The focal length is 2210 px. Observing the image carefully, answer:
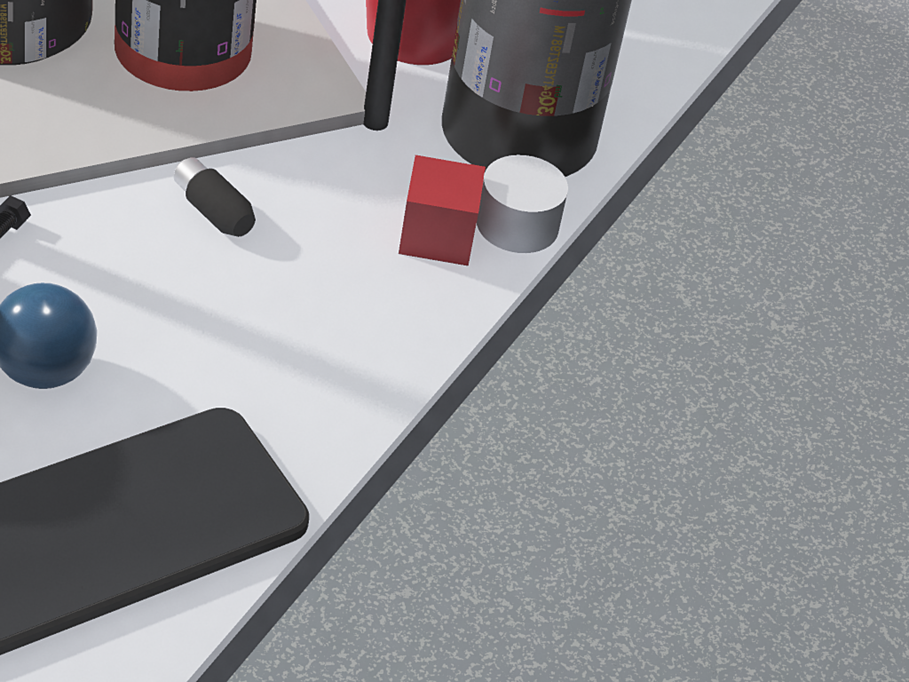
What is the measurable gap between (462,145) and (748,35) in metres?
0.193

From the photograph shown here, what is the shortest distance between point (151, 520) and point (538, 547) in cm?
92.0

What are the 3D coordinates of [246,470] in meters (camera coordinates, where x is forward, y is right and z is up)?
(0.874, -0.082, -0.051)

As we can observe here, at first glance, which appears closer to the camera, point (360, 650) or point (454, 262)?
point (454, 262)

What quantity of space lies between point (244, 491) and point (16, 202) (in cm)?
18.5

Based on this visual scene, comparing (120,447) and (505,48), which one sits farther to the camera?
(505,48)

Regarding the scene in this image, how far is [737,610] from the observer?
5.669ft

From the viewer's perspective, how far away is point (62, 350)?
2.870 feet

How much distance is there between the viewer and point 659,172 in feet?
6.858

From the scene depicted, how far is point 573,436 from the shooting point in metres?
1.835

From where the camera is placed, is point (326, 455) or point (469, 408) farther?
point (469, 408)

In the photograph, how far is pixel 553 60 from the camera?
98.2 cm

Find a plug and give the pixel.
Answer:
[215, 197]

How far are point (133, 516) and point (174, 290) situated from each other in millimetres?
134

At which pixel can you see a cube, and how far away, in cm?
[441,210], 96.5 cm

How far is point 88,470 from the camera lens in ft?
2.832

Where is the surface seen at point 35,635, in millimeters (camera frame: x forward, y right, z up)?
(809, -153, -108)

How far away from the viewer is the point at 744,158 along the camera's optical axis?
212.2 cm

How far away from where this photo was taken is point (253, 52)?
1059mm
